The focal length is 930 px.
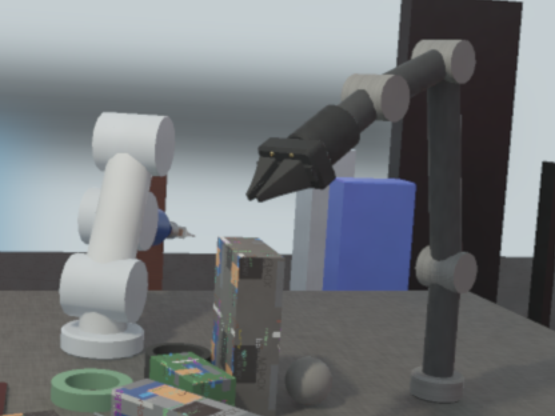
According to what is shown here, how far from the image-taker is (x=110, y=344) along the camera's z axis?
1.454 meters

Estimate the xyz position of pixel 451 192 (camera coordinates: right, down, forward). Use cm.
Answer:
(24.5, -2.2, 133.3)

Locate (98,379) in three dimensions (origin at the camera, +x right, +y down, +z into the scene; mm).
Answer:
(-256, 245, 1319)

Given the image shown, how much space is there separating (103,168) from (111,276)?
0.211m

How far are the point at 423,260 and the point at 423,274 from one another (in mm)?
19

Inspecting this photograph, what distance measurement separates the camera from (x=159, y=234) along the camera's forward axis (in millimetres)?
1717

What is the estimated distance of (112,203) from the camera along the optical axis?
1.508 meters

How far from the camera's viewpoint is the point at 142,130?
152.7cm

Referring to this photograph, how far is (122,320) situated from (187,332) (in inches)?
8.04

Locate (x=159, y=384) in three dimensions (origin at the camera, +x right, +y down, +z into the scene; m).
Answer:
(-0.146, 0.218, 1.147)

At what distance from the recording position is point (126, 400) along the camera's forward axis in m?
1.106

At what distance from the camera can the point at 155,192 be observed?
2.376 m

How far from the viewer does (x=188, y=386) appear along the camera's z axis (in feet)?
3.882

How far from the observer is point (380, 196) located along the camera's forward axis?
248.8cm

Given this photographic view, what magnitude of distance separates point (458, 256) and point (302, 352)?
1.190 ft

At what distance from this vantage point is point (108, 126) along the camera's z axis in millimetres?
1541
